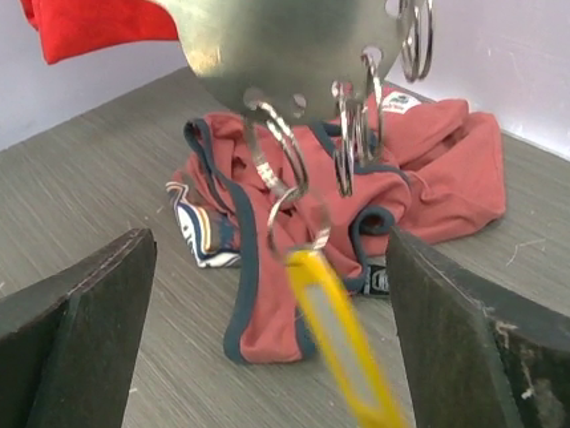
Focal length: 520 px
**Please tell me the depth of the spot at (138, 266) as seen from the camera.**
Roughly 137 mm.

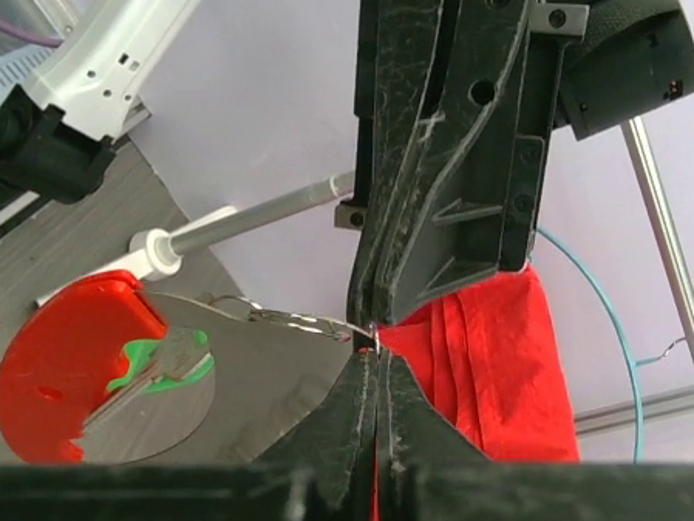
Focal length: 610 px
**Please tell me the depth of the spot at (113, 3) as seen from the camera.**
Roughly 468 mm.

